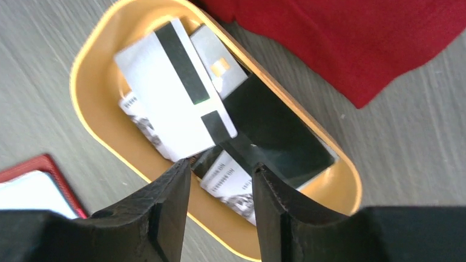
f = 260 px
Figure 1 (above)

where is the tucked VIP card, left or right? Left
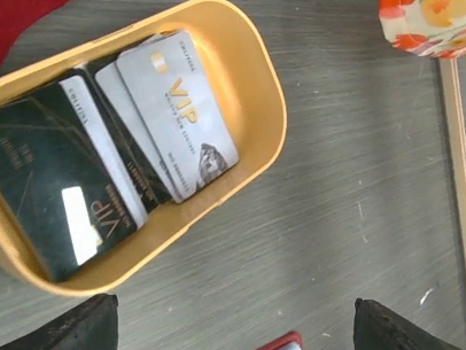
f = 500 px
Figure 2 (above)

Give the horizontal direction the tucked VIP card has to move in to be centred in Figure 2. Right
